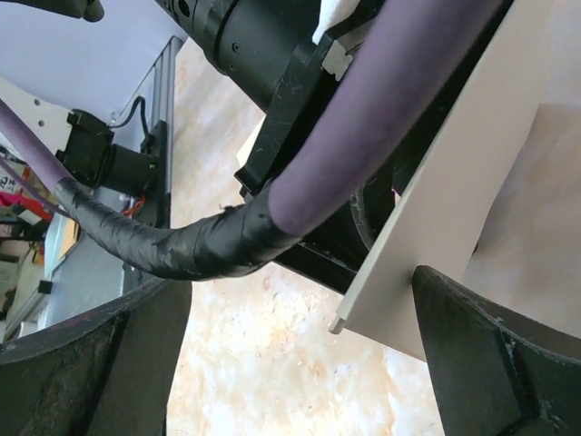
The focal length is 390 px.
[INFO] far object the spot at pixel (497, 292) vs the spot at pixel (528, 411): The spot at pixel (497, 292)
[INFO] the spot at pixel (562, 158) depth value: 18 centimeters
[INFO] the spot at pixel (491, 304) camera distance: 10 centimeters
